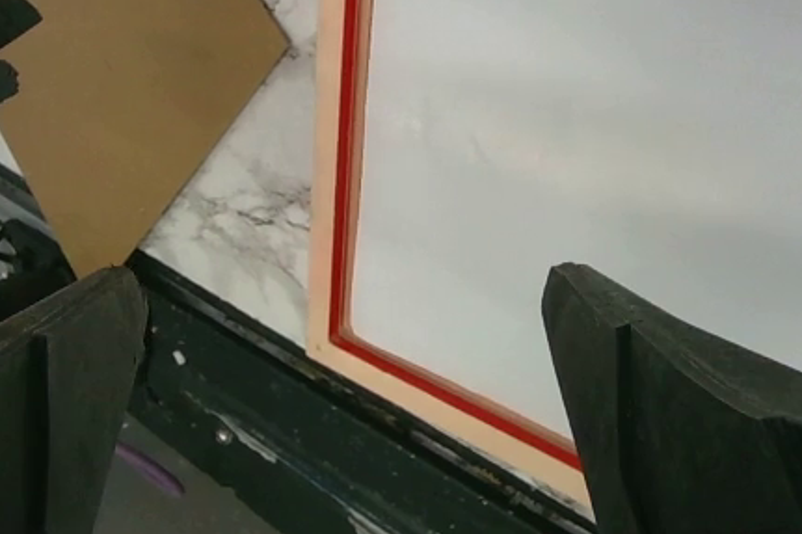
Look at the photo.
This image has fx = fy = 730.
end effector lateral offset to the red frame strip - left: 10 mm
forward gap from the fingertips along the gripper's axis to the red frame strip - 105 mm
